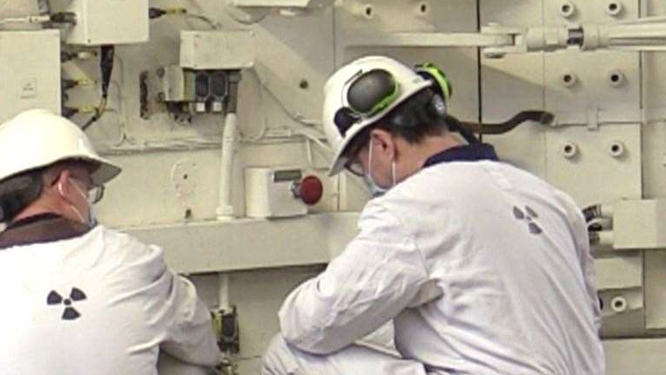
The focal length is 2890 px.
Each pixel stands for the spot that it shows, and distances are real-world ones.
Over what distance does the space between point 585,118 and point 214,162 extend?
1084 millimetres

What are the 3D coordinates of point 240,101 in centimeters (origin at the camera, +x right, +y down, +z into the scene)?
(-25, -23, 771)

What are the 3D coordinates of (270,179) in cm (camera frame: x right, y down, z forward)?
(-17, -2, 766)

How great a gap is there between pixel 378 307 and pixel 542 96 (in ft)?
5.51

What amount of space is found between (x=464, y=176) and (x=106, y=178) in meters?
0.96

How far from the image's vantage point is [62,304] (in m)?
6.29

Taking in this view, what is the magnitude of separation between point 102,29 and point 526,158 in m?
1.37

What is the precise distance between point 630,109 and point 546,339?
1.73m

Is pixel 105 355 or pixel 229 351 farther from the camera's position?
pixel 229 351

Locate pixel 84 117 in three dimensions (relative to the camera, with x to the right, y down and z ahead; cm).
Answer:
(-64, -18, 747)

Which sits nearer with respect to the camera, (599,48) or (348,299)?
(348,299)

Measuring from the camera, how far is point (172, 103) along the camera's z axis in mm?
7571

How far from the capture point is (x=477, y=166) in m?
6.58

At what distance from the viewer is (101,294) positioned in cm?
632

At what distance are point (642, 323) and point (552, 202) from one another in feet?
5.16

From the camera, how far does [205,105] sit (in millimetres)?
7576

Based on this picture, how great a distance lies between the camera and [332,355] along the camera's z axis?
6.67 m

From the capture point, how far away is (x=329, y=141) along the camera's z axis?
7135 mm

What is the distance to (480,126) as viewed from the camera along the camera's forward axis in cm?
796

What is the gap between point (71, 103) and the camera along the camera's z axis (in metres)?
7.44
